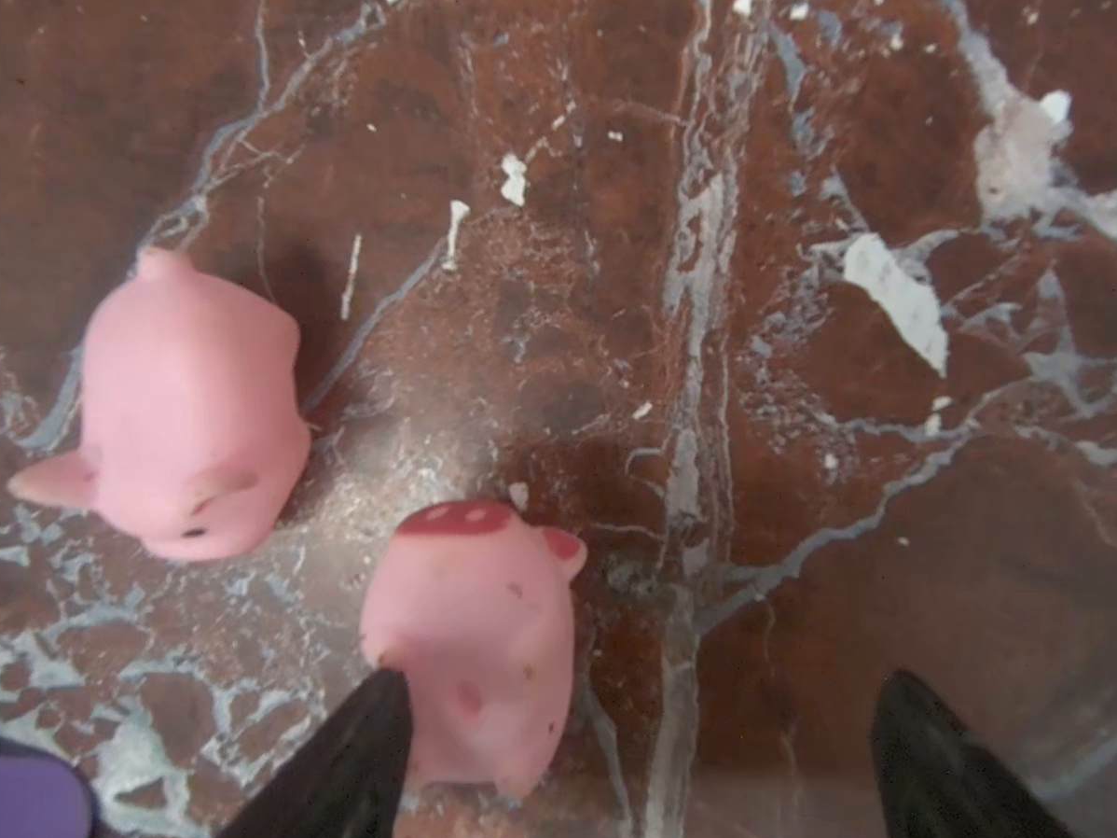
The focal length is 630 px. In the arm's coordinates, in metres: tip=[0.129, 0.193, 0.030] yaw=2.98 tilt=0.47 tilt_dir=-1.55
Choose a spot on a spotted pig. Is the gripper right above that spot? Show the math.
Spotted pig: at (474, 639)
Going straight down, the gripper lands at: (639, 624)
Offset right in the picture ≈ -0.021 m
Offset up in the picture ≈ 0.011 m (measured in the arm's xy plane; from this camera angle, the point appears below the landing spot)
Picture right, in the arm's axes = (cos(yaw), sin(yaw)) = (cos(2.98), sin(2.98)) = (-0.987, 0.161)
Picture up, in the arm's axes = (-sin(yaw), cos(yaw)) = (-0.161, -0.987)
Move = offset right × picture right + offset up × picture up = -0.021 × (-0.987, 0.161) + 0.011 × (-0.161, -0.987) = (0.019, -0.014) m
New position = tip + move = (0.129, 0.193) + (0.019, -0.014) = (0.148, 0.179) m
Length of the move = √(0.019² + (-0.014)²) = 0.024 m
Lined up (within 0.02 m)? 0.024 ≥ 0.02, so no
